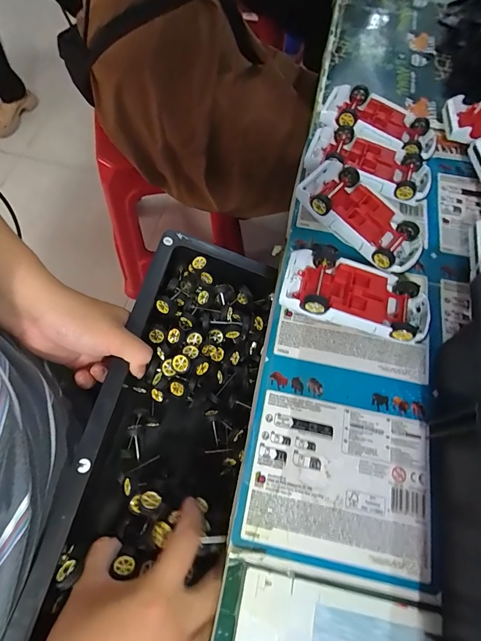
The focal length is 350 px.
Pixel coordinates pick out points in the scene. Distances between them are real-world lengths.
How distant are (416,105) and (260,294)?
12.32 inches

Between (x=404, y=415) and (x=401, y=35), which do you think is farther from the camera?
(x=401, y=35)

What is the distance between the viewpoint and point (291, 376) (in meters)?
0.30

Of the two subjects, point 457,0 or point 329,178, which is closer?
point 329,178

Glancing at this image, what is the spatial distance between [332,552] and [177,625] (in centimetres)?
11.5

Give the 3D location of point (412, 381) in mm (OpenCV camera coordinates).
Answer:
(147, 52, 299)

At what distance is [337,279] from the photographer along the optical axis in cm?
30.8

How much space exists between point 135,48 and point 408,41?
413 mm

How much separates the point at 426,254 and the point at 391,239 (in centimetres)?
3.8

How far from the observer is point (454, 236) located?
0.37 m

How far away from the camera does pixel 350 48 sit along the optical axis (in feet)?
1.61

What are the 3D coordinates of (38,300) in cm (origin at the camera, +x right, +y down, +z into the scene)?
(-16.8, -1.6, 29.2)

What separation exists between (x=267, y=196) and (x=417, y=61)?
0.31 m

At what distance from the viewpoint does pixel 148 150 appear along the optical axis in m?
0.67

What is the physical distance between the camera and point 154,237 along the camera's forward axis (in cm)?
133.1

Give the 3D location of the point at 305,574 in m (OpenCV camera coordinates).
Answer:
(0.045, 0.175, 0.242)

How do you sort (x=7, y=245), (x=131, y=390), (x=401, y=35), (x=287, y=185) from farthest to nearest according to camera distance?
1. (x=287, y=185)
2. (x=401, y=35)
3. (x=131, y=390)
4. (x=7, y=245)

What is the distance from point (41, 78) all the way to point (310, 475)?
2195 millimetres

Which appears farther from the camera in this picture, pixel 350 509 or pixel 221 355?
pixel 221 355

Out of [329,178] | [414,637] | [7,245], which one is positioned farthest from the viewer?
[329,178]

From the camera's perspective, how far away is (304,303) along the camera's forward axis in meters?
0.29

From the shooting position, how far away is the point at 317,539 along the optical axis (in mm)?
251

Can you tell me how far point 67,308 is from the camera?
0.984 ft
